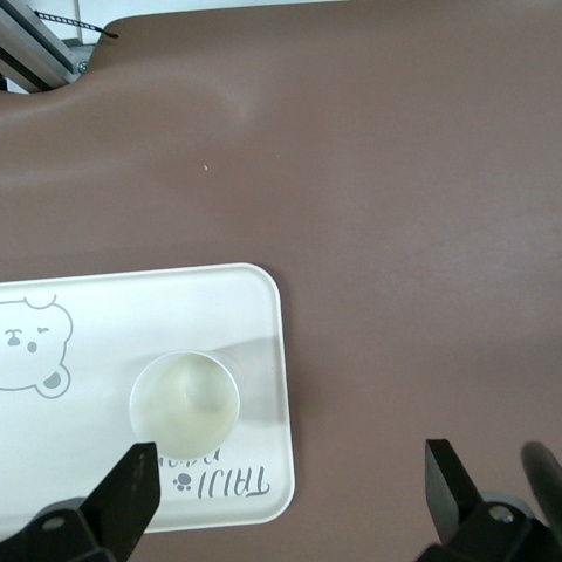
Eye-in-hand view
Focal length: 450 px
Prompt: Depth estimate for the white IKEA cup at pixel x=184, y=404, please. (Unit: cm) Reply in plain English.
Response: The z-distance from the camera to the white IKEA cup at pixel x=184, y=404 is 39.5cm.

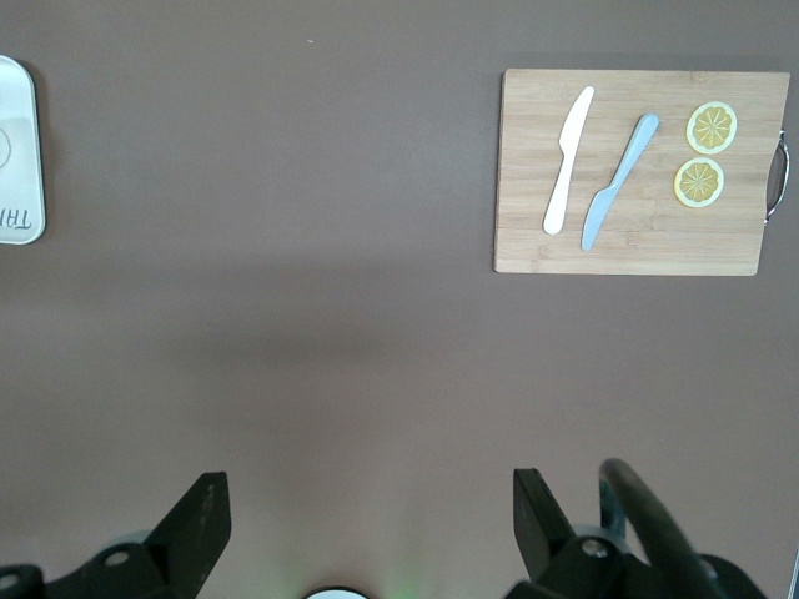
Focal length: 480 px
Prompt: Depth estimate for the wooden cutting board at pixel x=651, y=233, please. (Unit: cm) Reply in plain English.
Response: The z-distance from the camera to the wooden cutting board at pixel x=651, y=233 is 59.1cm.

